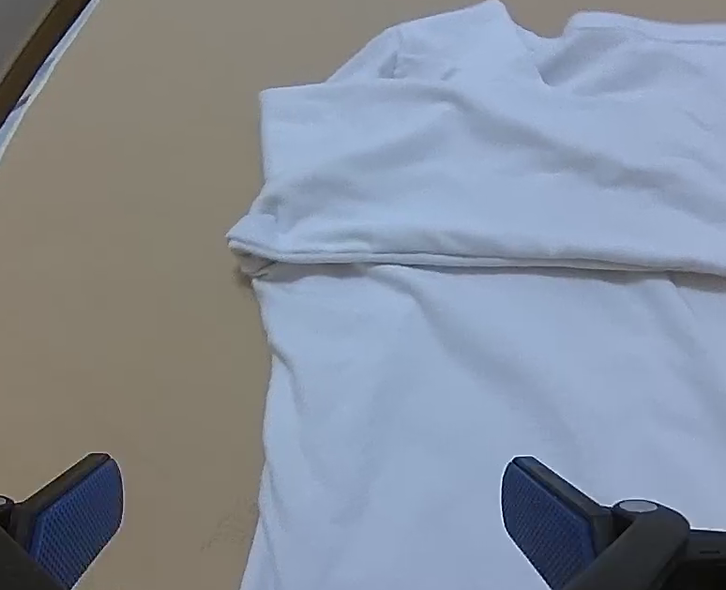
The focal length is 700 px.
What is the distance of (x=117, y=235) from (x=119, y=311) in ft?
0.208

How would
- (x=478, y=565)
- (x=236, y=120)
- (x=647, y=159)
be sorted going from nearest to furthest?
(x=478, y=565)
(x=647, y=159)
(x=236, y=120)

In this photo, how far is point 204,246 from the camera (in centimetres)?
43.1

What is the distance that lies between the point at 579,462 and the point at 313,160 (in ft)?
0.789

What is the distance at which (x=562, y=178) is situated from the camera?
40.1 centimetres

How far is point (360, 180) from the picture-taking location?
0.424 m

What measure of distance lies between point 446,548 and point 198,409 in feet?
0.498

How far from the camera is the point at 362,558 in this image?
0.311m

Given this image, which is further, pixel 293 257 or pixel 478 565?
pixel 293 257

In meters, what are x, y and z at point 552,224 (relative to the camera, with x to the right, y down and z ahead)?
(0.103, -0.038, 0.379)

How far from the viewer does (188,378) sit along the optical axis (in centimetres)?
38.4

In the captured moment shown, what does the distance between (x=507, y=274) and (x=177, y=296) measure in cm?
19.1

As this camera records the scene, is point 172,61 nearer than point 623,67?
No

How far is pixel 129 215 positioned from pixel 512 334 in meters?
0.265

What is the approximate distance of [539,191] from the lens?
0.397m

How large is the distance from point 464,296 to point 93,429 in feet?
0.715

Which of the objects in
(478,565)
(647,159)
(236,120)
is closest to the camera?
(478,565)

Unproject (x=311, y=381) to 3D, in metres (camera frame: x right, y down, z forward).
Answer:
(-0.026, 0.044, 0.363)

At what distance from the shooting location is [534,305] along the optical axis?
36.0 cm

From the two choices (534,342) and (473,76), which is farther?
(473,76)

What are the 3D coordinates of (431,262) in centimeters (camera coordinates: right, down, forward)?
(3.7, -1.8, 38.6)

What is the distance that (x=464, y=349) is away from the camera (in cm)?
35.7

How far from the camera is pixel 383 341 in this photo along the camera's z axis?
0.368 meters
